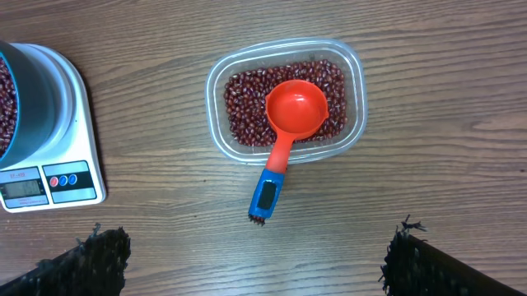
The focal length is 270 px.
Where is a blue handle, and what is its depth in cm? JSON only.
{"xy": [266, 194], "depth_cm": 25.6}
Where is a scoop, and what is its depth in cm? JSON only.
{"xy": [297, 103], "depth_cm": 28.6}
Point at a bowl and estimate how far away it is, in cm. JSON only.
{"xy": [273, 53], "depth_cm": 27.1}
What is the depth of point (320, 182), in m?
0.341
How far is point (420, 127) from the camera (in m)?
0.323
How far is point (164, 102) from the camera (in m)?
0.356
